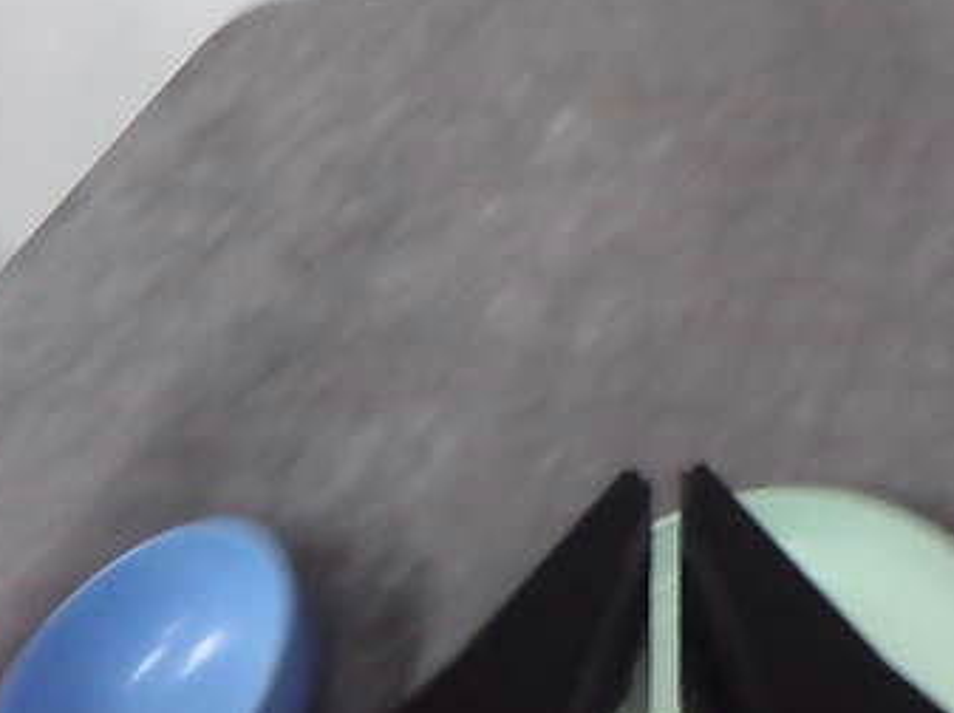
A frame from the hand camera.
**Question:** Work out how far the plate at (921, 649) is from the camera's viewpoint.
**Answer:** 0.411 m

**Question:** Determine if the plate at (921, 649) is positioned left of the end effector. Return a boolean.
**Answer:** False

